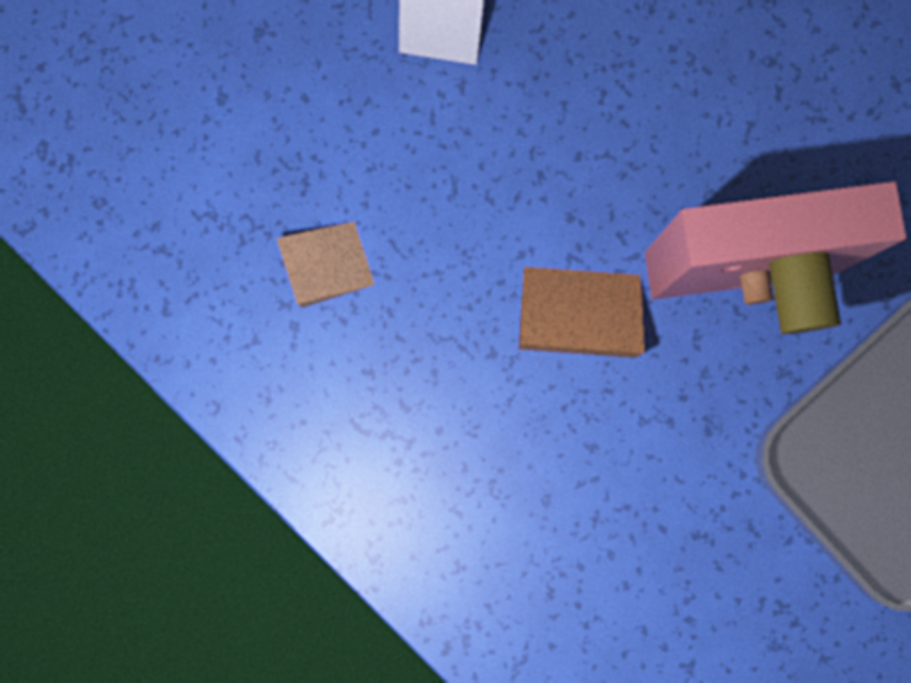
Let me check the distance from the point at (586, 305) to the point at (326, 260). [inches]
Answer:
8.3 inches.
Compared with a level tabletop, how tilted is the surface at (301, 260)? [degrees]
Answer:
21 deg.
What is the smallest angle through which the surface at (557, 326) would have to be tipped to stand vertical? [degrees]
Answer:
60 deg.
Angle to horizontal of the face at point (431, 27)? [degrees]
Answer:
71 deg.
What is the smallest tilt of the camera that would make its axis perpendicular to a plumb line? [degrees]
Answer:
83 deg.
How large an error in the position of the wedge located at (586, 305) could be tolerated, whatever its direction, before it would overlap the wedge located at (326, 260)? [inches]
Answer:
4.7 inches.
